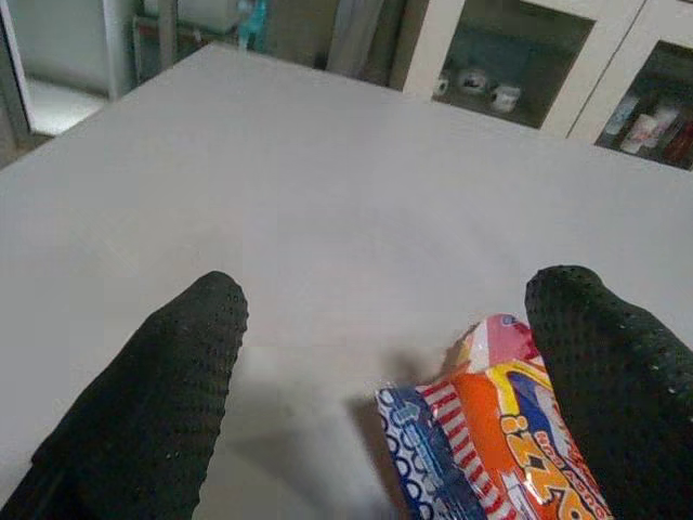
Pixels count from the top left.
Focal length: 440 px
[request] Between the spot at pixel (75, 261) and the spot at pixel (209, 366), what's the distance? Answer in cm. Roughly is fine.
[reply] Approx. 16 cm.
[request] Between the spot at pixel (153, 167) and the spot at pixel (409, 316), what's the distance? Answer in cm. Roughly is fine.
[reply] Approx. 18 cm.
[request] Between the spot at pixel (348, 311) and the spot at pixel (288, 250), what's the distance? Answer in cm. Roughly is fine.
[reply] Approx. 5 cm.
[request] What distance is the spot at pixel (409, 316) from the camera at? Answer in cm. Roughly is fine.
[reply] Approx. 22 cm.
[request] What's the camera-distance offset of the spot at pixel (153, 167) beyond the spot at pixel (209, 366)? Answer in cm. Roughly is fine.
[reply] Approx. 20 cm.
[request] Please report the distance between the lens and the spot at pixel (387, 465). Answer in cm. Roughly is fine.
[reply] Approx. 16 cm.
